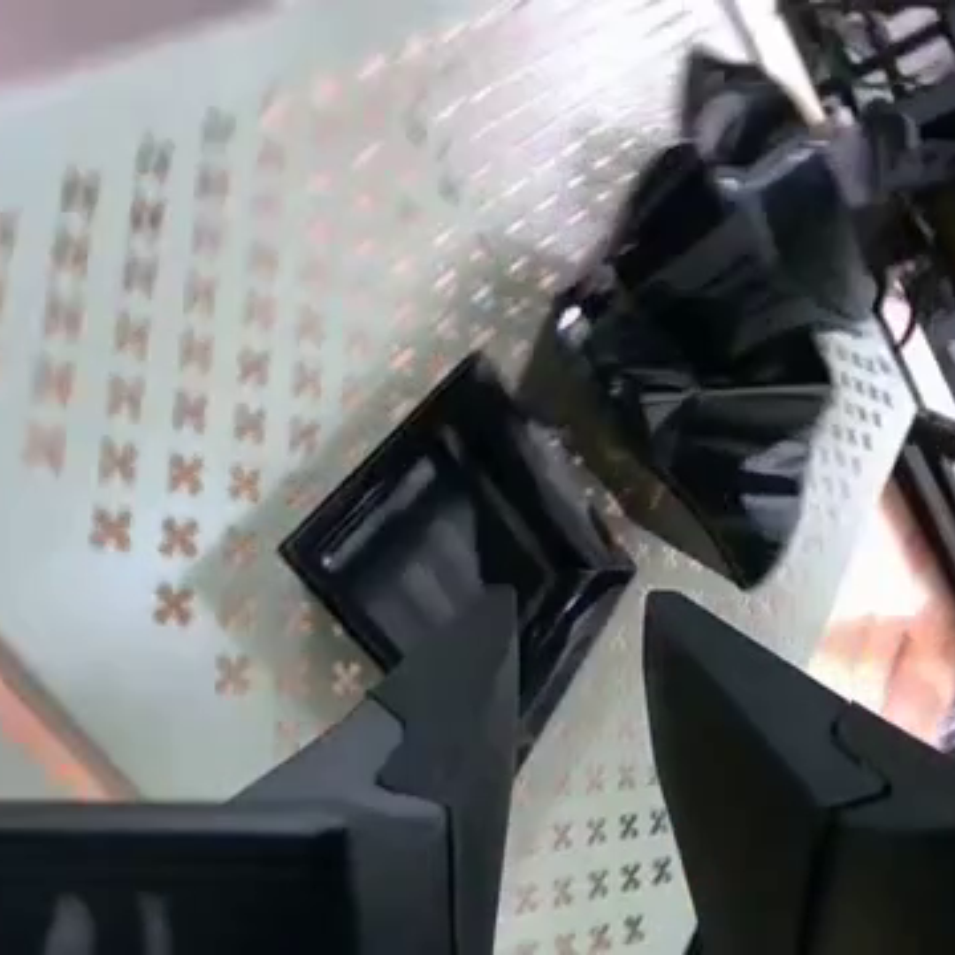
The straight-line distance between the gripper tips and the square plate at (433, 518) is 6.3 centimetres.
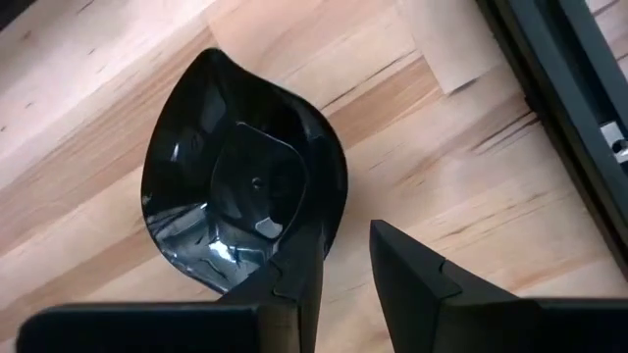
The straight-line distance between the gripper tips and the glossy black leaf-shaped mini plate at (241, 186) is 5.8 centimetres.
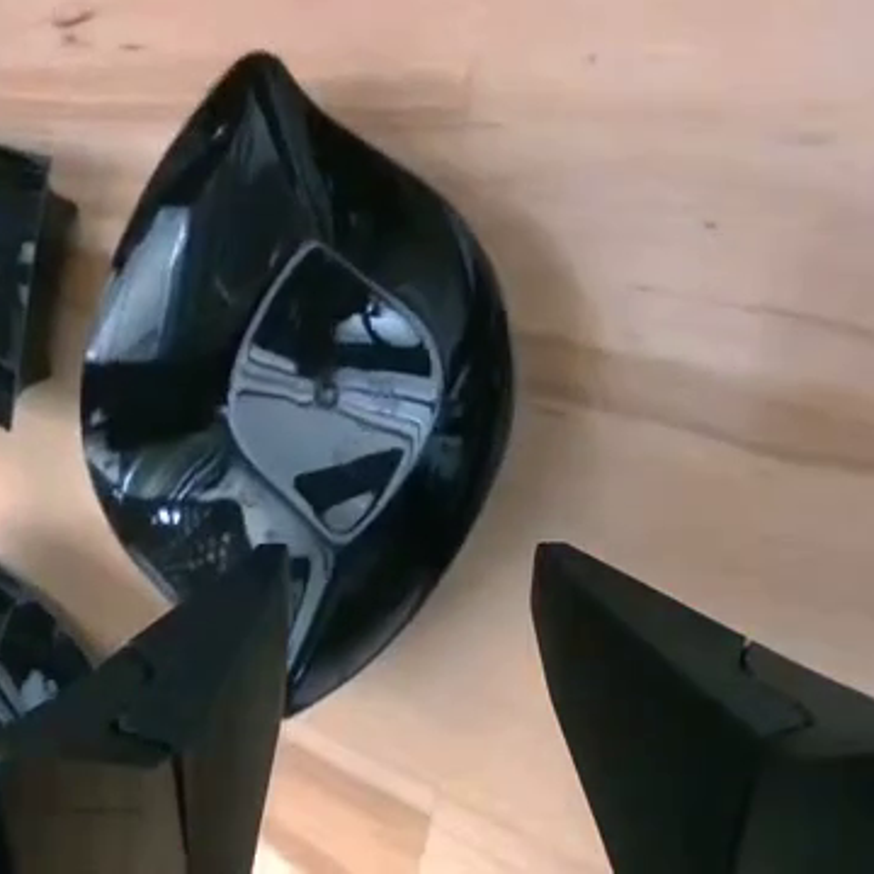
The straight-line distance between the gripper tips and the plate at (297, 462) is 2.6 centimetres.
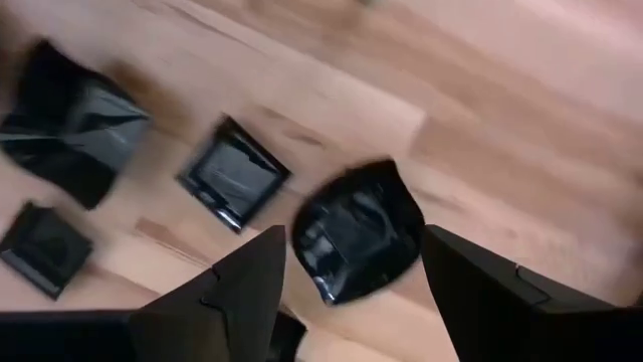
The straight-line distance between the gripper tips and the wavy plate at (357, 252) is 12.4 centimetres.
